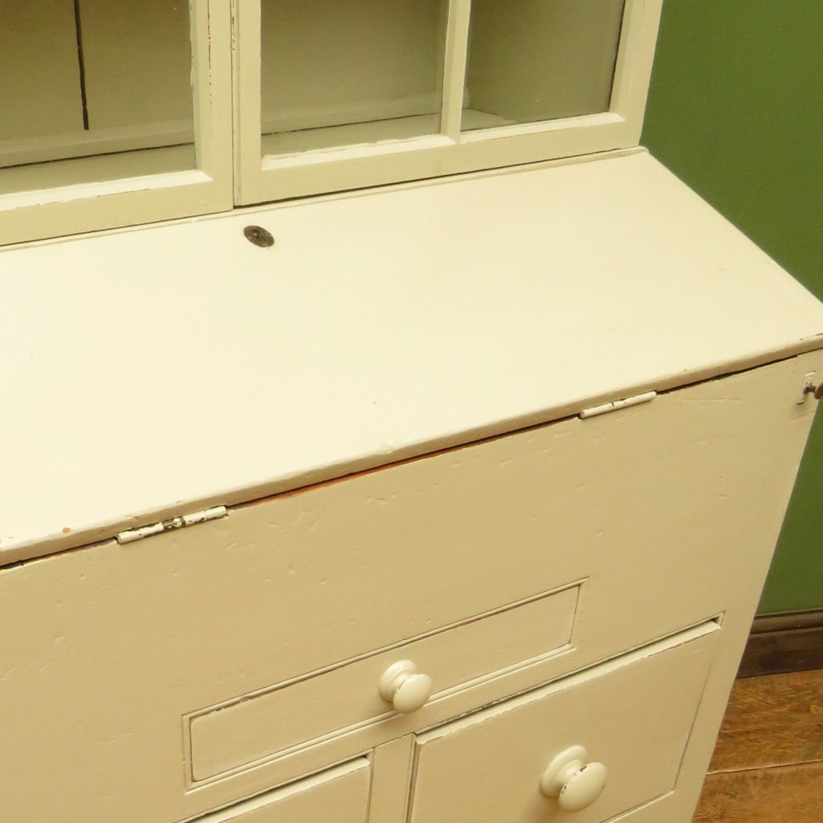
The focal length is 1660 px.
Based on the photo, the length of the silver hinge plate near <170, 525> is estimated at 0.075 metres.
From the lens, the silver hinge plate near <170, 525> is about 1.079 metres away.
